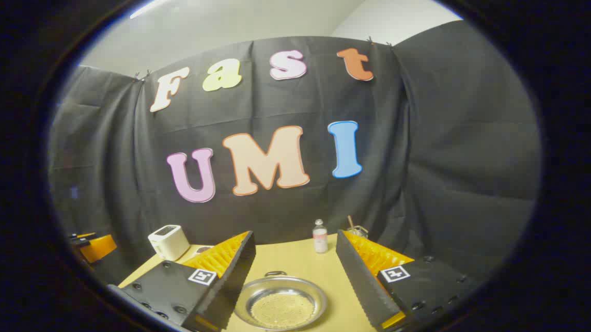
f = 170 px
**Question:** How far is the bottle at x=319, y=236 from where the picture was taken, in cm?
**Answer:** about 65.1 centimetres

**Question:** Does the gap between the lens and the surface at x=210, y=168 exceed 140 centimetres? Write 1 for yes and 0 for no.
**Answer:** 0

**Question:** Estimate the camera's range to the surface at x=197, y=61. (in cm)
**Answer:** about 64.4 centimetres

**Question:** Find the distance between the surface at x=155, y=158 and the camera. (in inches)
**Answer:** about 24.6 inches

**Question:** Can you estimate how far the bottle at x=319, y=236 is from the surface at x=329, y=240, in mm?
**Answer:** about 150 millimetres

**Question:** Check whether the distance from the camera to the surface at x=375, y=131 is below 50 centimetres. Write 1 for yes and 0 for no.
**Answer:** 0

